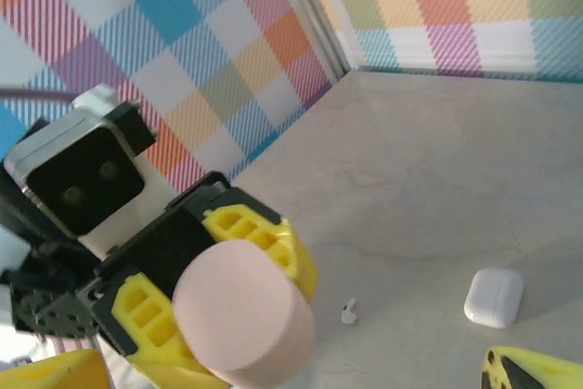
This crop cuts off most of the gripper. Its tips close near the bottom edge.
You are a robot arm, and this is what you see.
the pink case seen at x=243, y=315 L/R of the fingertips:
left
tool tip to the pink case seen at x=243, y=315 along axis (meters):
0.040
